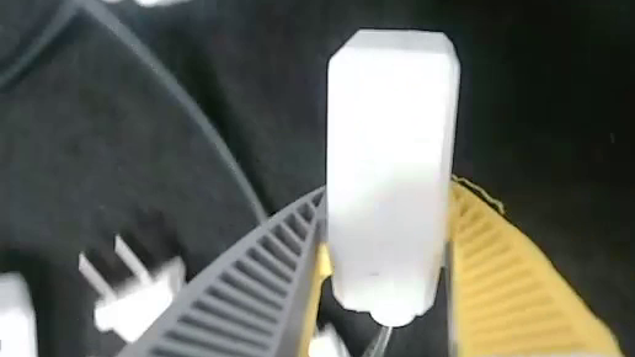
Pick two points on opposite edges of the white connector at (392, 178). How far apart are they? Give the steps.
Physical span ≈ 2.2 cm
Opposite edges: (327, 176), (450, 180)
Span in the image = √((450 - 327)² + (180 - 176)²) = 123 px
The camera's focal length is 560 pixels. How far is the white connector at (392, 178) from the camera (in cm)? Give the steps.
Distance = focal length × physical span / span in the image = 560 × 2.2 / 123 = 10.0 cm
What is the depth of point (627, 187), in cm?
13.2
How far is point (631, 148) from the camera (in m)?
0.129
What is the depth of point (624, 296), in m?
0.140
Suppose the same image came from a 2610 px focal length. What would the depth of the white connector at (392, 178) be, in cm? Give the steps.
Distance = focal length × physical span / span in the image = 2610 × 2.2 / 123 = 46.7 cm
